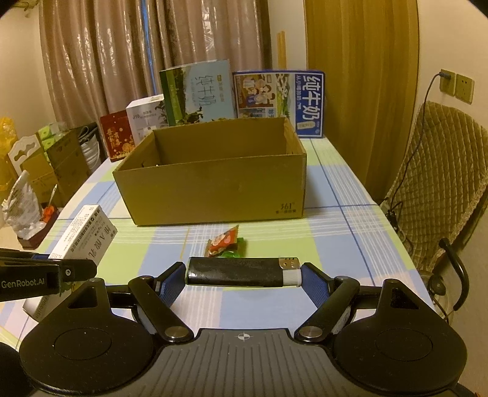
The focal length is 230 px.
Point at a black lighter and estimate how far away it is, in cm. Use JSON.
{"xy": [240, 270], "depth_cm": 13.9}
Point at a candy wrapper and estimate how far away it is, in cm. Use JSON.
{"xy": [222, 241], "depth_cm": 35.2}
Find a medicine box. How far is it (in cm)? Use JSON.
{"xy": [82, 235], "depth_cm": 16.7}
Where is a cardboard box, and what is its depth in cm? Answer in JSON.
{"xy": [213, 192], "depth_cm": 38.0}
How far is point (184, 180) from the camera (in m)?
0.365
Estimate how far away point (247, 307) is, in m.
0.288
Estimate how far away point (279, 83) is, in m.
0.609
